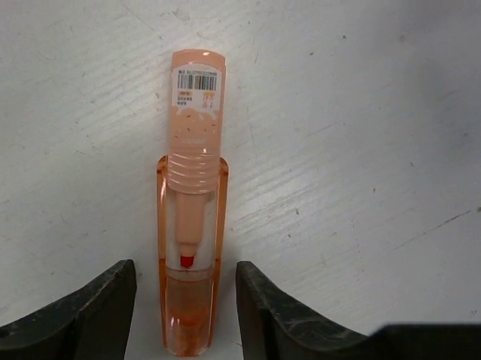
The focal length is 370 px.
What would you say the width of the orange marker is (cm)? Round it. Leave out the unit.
3
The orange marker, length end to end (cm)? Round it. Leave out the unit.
12
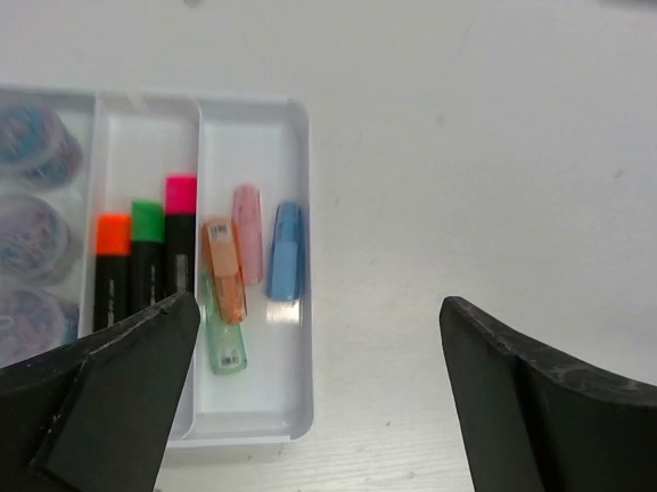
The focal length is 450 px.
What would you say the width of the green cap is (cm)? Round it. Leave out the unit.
2
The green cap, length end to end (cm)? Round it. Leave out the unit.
3
